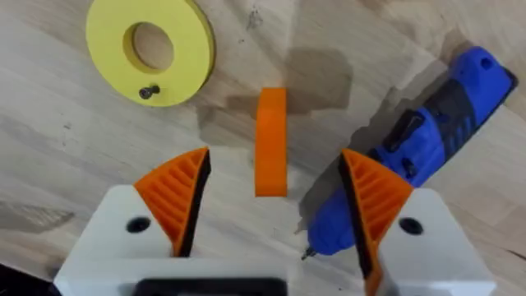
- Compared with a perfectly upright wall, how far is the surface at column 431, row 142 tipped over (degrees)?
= 80
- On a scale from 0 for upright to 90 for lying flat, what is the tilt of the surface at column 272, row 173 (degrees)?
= 46
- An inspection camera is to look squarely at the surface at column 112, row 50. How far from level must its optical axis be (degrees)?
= 90
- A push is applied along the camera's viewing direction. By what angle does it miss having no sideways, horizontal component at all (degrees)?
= 30
